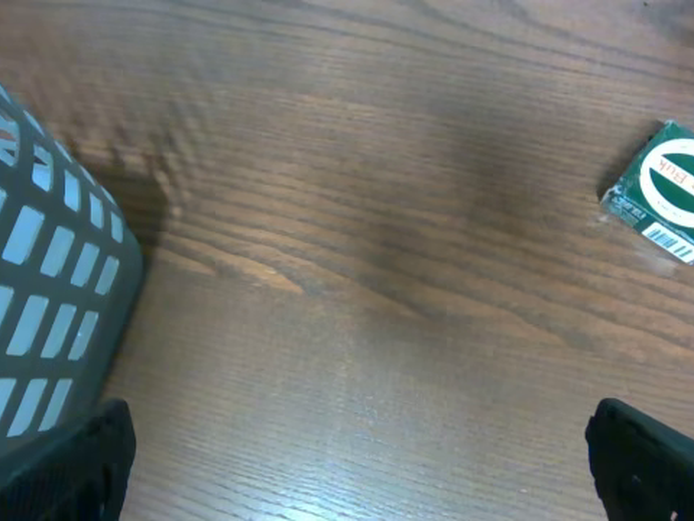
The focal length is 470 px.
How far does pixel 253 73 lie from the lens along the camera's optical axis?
14.11 inches

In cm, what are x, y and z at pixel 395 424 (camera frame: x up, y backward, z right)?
(-9.6, -27.3, 2.8)

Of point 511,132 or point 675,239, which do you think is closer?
point 675,239

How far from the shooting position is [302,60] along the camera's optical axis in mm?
357

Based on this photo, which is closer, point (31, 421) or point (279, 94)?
point (31, 421)

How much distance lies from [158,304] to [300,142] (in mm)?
147

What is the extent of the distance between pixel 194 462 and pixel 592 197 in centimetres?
29.8

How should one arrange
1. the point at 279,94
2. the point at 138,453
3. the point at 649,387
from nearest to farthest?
the point at 649,387 < the point at 138,453 < the point at 279,94

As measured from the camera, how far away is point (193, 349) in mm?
300

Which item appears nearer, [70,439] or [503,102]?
[70,439]

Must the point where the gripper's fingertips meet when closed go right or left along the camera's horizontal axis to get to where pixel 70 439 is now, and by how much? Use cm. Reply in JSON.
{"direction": "left", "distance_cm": 4.9}

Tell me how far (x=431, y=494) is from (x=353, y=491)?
1.73 inches

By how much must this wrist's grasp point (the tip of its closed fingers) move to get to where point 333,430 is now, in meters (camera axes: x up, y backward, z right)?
(-0.066, -0.181, -0.009)

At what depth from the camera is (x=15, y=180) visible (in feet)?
0.602

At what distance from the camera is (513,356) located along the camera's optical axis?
0.277 m

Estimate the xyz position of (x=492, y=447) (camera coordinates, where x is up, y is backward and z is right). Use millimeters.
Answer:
(-106, -263, 83)

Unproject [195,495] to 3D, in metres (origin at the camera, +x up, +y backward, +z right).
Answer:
(-0.137, -0.274, -0.088)

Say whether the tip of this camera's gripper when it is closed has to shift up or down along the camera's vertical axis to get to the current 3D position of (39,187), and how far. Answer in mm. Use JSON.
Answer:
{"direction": "up", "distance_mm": 65}

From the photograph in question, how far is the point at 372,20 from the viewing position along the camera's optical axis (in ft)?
1.183

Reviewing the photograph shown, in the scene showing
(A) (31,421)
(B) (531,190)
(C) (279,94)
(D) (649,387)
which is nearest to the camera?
(A) (31,421)

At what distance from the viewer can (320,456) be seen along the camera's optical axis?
27.2cm

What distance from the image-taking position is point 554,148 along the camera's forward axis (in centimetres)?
31.3

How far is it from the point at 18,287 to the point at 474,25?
336 mm

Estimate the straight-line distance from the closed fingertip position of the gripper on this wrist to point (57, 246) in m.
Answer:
0.183

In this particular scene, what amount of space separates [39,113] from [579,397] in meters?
0.433

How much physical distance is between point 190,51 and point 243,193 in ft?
0.445

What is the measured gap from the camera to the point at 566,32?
0.339 metres
